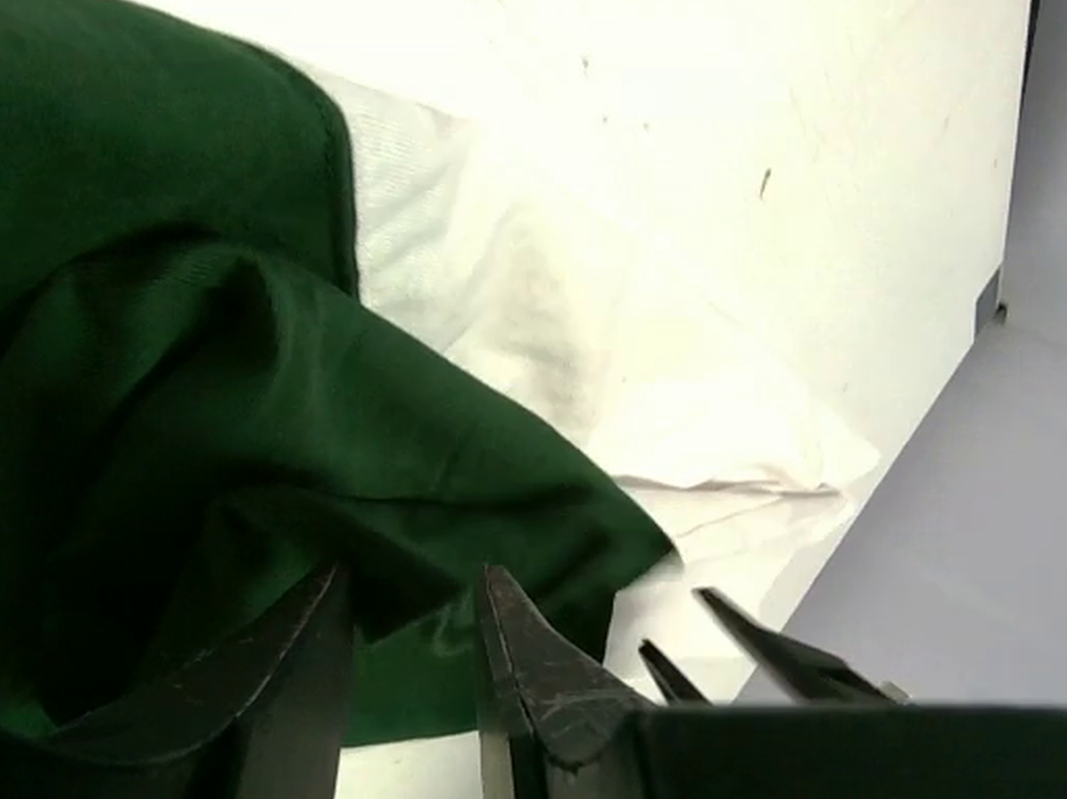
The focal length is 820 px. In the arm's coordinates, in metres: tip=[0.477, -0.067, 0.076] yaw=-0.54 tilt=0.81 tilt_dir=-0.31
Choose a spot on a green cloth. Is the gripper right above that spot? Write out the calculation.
Green cloth: pixel (177, 415)
Going straight down, the gripper lands at: (374, 554)
Gap right in the picture ≈ -0.021 m
Gap up in the picture ≈ 0.034 m
Picture right, in the arm's axes = (cos(yaw), sin(yaw)) = (cos(-0.54), sin(-0.54)) = (0.858, -0.514)
Picture up, in the arm's axes = (-sin(yaw), cos(yaw)) = (0.514, 0.858)
Move = gap right × picture right + gap up × picture up = -0.021 × (0.858, -0.514) + 0.034 × (0.514, 0.858) = (-0.001, 0.040) m
New position = tip + move = (0.477, -0.067) + (-0.001, 0.040) = (0.476, -0.027) m
Distance to move = √((-0.001)² + 0.040²) = 0.040 m
Lined up (within 0.02 m)? 0.040 ≥ 0.02, so no
